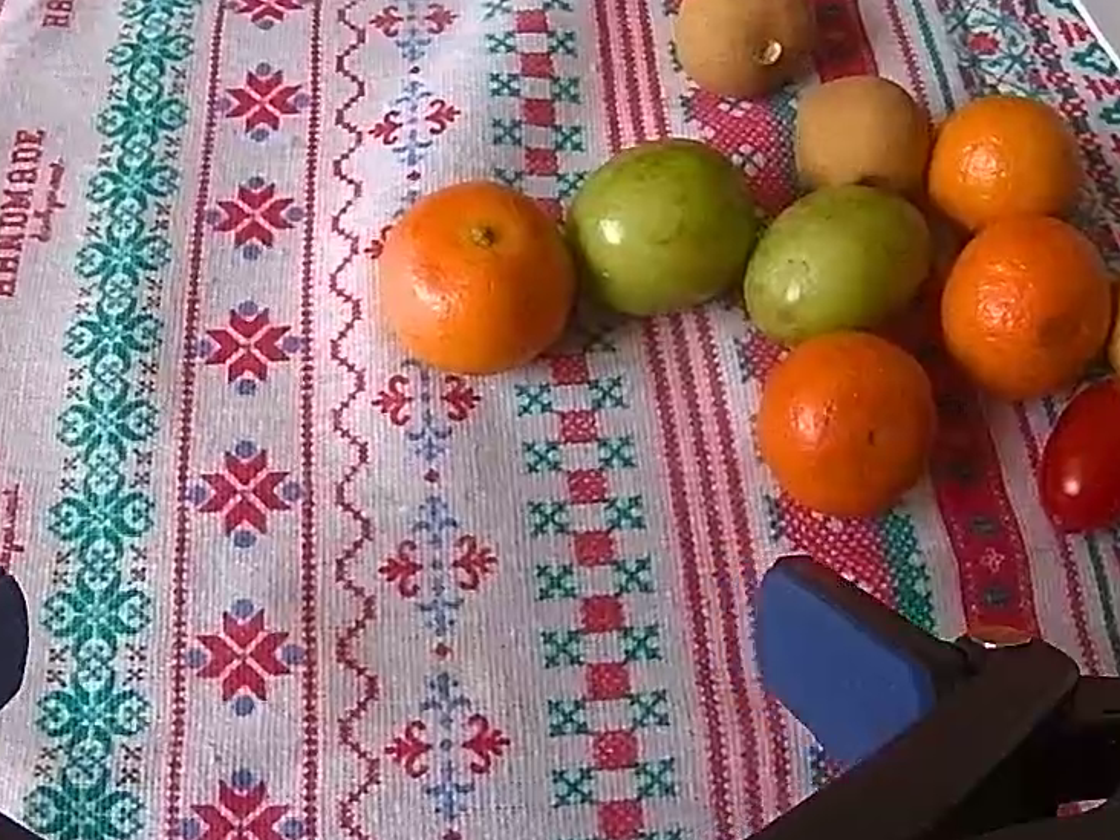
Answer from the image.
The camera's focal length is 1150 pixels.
<question>Which horizontal direction in the image must a gripper holding the brown round fruit at (741, 17) go to deliver it to the orange at (476, 273), right or left?
a. right b. left</question>
<answer>b</answer>
<question>If the two objects switched spots, which would shift right in the camera's view, the brown round fruit at (741, 17) or the orange at (476, 273)?
a. the orange b. the brown round fruit</question>
<answer>a</answer>
